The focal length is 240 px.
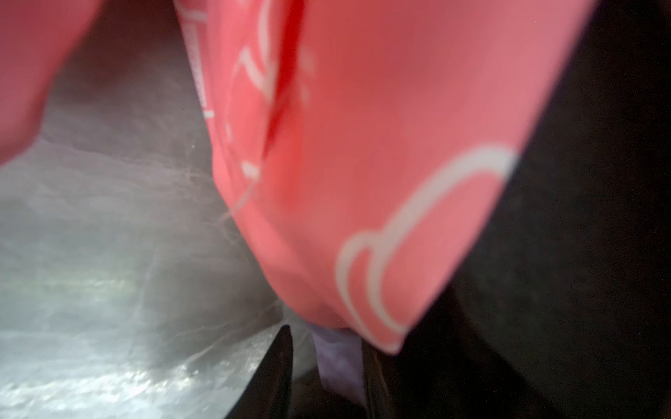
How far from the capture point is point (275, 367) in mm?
71

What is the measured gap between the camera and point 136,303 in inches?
3.22

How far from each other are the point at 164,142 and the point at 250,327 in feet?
0.25

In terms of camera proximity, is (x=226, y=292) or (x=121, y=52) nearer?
(x=121, y=52)

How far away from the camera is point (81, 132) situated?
7.2 centimetres

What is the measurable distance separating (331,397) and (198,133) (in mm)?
132

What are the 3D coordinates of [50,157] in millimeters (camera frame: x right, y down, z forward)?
(-82, -13, 69)

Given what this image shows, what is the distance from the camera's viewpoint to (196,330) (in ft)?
0.30

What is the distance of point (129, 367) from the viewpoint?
0.08 m

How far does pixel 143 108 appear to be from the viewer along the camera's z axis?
77mm

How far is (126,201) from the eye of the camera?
3.07 inches

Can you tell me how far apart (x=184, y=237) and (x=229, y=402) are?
6.9 centimetres

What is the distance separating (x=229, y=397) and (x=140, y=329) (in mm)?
46

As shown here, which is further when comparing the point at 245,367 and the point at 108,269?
the point at 245,367

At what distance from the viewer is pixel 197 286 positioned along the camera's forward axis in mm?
90

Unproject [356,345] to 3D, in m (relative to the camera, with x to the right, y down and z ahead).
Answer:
(0.012, 0.061, 0.107)

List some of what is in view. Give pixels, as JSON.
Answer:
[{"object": "cloth", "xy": [341, 362]}]
